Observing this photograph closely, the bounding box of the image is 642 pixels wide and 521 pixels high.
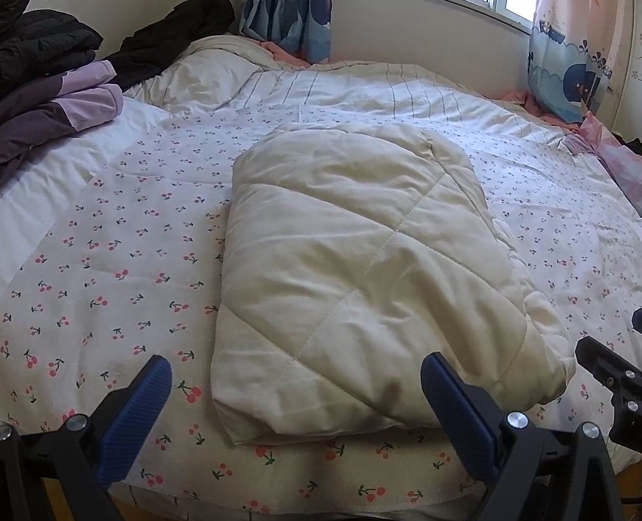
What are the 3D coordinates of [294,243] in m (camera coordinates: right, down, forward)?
(-0.015, -0.010, 0.170)

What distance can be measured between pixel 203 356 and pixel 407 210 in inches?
6.85

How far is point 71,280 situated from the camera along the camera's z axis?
229 millimetres

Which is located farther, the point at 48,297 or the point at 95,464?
the point at 48,297

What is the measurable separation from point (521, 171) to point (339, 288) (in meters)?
0.652

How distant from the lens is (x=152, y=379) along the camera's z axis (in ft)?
0.286

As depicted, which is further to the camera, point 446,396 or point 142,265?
point 142,265

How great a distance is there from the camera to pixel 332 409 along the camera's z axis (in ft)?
0.417

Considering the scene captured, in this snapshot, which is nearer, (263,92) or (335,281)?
(335,281)

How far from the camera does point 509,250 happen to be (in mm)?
257

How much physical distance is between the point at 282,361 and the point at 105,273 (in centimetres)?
22.7

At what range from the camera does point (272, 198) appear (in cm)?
20.5

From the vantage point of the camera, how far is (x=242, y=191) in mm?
248

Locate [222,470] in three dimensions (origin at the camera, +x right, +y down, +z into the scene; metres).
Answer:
(-0.061, 0.135, 0.155)

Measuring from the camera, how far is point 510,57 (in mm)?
927

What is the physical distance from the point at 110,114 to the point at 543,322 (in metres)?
0.634

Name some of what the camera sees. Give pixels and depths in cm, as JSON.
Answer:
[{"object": "puffy cream jacket", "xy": [358, 283], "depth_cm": 15.9}]

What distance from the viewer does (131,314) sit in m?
0.224
